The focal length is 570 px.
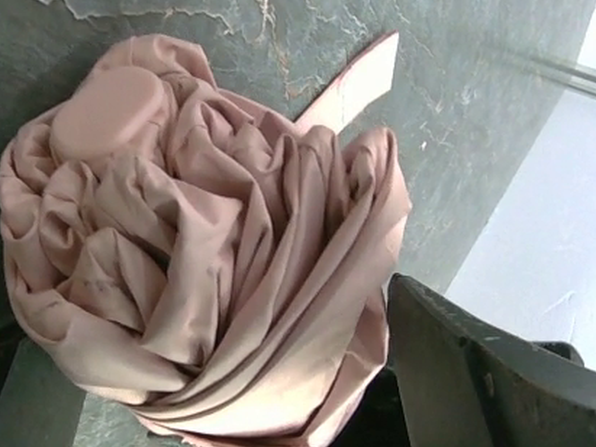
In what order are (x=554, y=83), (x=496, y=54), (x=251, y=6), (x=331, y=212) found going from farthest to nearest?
(x=554, y=83) → (x=496, y=54) → (x=251, y=6) → (x=331, y=212)

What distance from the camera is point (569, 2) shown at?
0.526 meters

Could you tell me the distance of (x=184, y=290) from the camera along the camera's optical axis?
93 mm

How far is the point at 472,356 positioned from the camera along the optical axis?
96 millimetres

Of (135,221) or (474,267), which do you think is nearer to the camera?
(135,221)

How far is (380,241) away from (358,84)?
124 millimetres

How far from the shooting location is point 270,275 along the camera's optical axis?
104 mm

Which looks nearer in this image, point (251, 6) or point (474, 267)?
point (251, 6)

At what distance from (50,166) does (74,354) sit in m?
0.034

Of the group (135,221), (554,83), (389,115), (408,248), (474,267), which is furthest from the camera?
(474,267)

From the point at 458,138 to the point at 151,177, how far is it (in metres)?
0.361

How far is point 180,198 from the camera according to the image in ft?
0.302

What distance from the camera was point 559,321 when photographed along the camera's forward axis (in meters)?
0.808

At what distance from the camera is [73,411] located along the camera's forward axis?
0.124 meters

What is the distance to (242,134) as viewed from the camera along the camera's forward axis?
109 millimetres

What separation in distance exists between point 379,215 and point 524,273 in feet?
2.574

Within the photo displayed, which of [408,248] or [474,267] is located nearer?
[408,248]

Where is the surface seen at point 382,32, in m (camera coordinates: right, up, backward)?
(0.032, 0.074, -0.223)

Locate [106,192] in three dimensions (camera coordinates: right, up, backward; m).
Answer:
(-0.032, 0.005, -0.092)

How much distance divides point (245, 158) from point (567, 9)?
0.540 metres

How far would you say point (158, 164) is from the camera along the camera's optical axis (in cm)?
10.0

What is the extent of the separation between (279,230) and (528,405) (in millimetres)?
50

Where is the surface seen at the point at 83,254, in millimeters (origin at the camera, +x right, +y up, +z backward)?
(-36, -5, -92)
